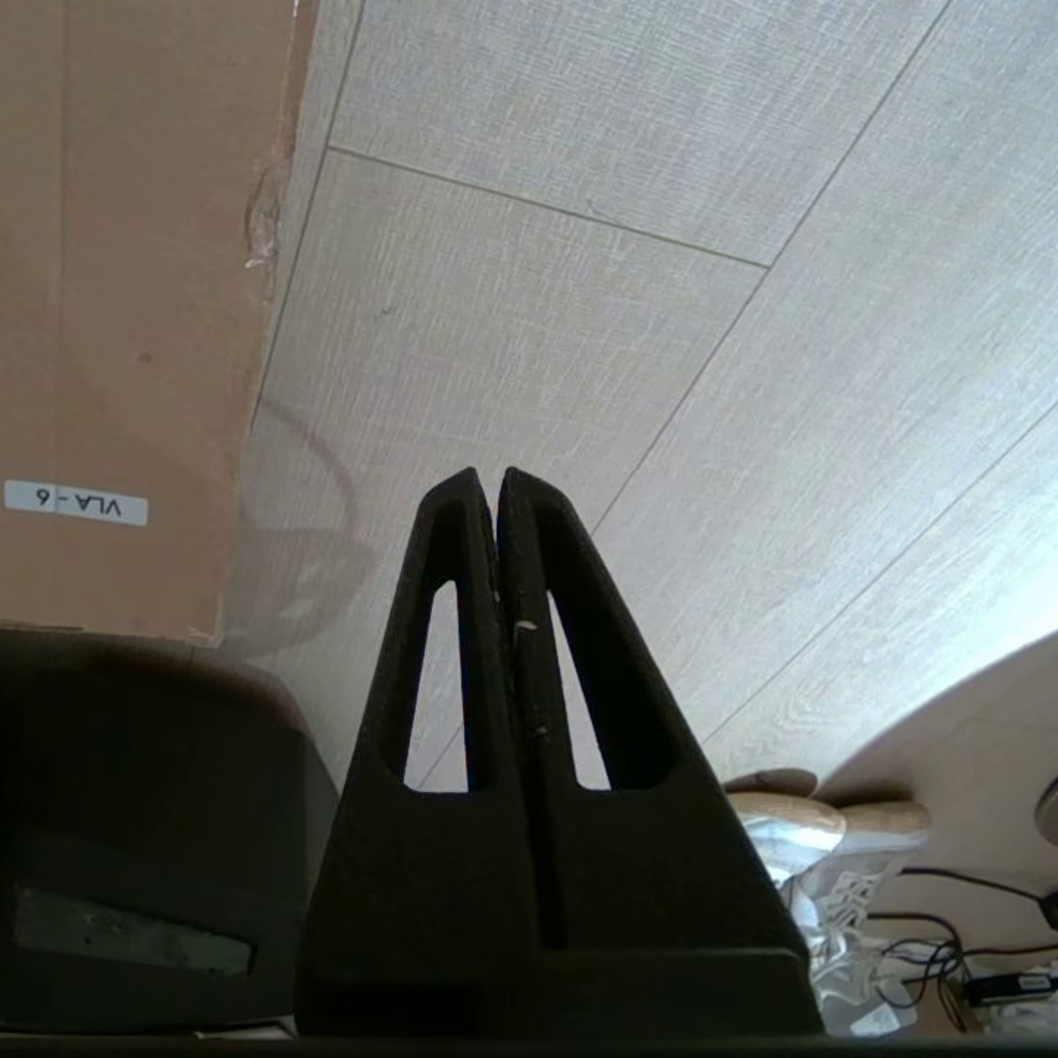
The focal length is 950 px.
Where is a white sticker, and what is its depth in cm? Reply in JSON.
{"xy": [40, 497], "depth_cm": 27.5}
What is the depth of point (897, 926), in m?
1.11
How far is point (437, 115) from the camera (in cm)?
35.6
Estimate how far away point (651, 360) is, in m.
0.45
